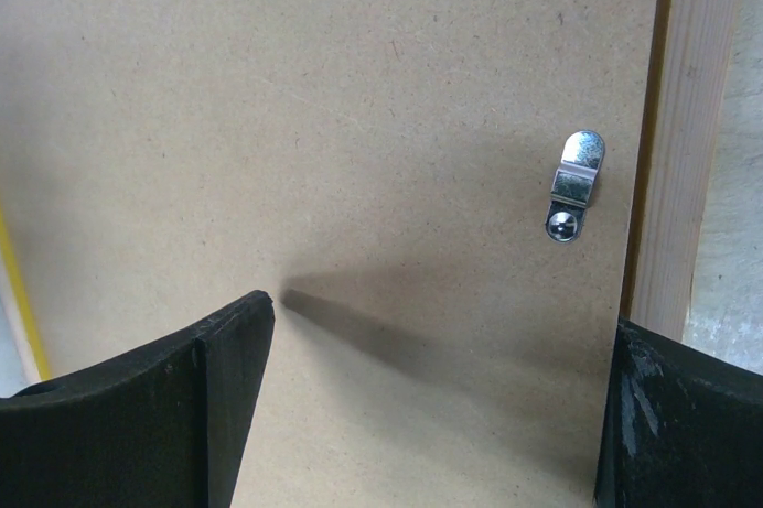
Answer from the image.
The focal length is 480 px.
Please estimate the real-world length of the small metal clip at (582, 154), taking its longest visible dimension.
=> ~2.5 cm
